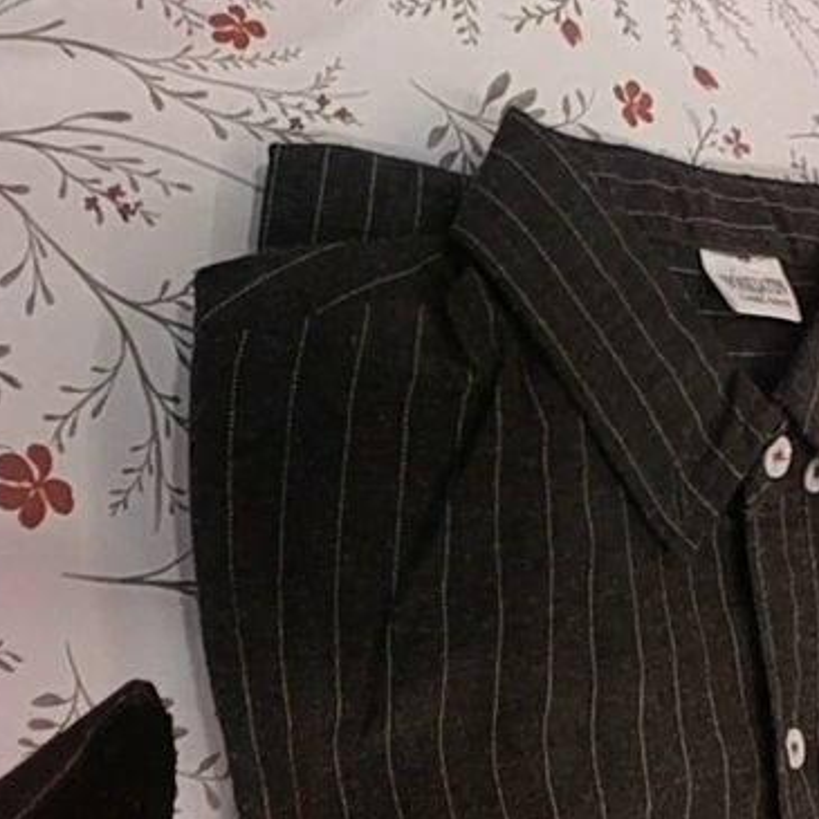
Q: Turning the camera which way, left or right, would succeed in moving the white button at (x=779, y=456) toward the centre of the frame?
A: Right
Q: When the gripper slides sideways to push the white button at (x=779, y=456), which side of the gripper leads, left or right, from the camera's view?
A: Right
